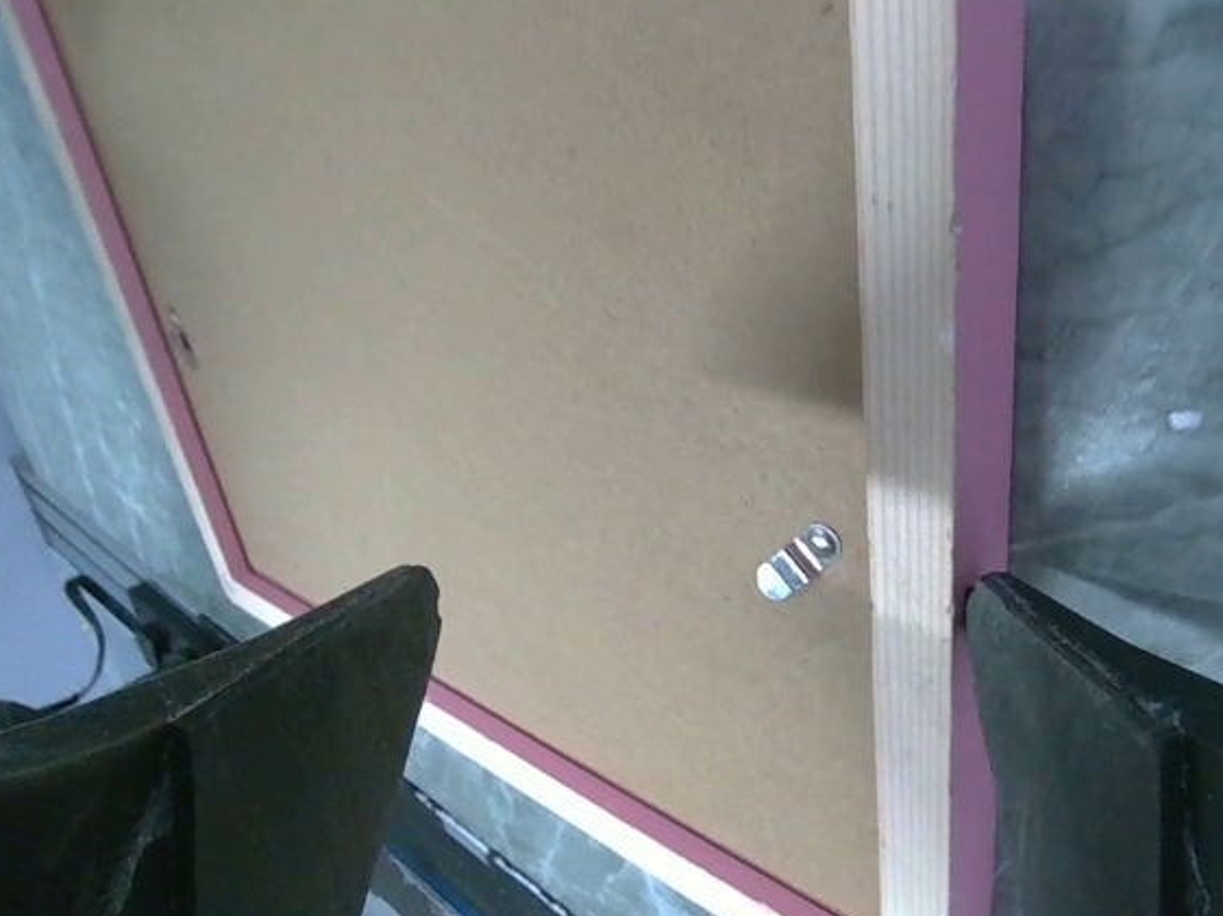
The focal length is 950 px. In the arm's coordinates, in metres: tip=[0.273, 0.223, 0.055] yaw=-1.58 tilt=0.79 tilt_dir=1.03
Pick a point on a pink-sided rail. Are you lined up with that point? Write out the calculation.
Pink-sided rail: at (993, 255)
Spot straight below the gripper: (845, 494)
Gap right in the image ~ 0.025 m
Gap up in the image ~ 0.050 m
Image right, in the arm's axes = (cos(yaw), sin(yaw)) = (cos(-1.58), sin(-1.58)) = (-0.009, -1.000)
Image up, in the arm's axes = (-sin(yaw), cos(yaw)) = (1.000, -0.009)
Move = gap right * image right + gap up * image up = 0.025 * (-0.009, -1.000) + 0.050 * (1.000, -0.009) = (0.050, -0.025) m
New position = tip + move = (0.273, 0.223) + (0.050, -0.025) = (0.323, 0.198) m
Length of the move = sqrt(0.050**2 + (-0.025)**2) = 0.056 m
Lined up (within 0.02 m)? 0.056 >= 0.02, so no
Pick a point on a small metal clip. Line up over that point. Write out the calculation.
Small metal clip: at (806, 555)
Spot straight below the gripper: (845, 494)
Gap right in the image ~ -0.008 m
Gap up in the image ~ -0.017 m
Image right, in the arm's axes = (cos(yaw), sin(yaw)) = (cos(-1.58), sin(-1.58)) = (-0.009, -1.000)
Image up, in the arm's axes = (-sin(yaw), cos(yaw)) = (1.000, -0.009)
Move = gap right * image right + gap up * image up = -0.008 * (-0.009, -1.000) + (-0.017) * (1.000, -0.009) = (-0.017, 0.008) m
New position = tip + move = (0.273, 0.223) + (-0.017, 0.008) = (0.256, 0.231) m
Length of the move = sqrt((-0.017)**2 + 0.008**2) = 0.019 m
Lined up to begin with (within 0.02 m)? 0.019 < 0.02, so yes
